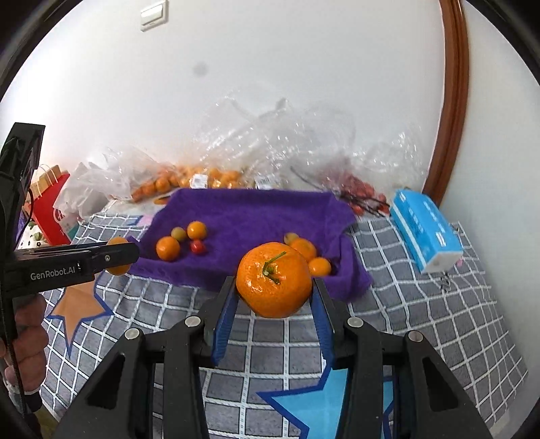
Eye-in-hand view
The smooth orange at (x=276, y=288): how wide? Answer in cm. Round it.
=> 4 cm or so.
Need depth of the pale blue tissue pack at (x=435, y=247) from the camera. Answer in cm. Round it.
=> Maybe 24 cm.
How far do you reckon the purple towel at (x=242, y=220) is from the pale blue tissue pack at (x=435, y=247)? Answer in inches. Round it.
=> Approximately 13 in.
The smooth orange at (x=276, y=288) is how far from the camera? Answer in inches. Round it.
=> It's about 4 in away.
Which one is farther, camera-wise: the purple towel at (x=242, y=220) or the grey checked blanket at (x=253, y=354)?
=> The purple towel is more distant.
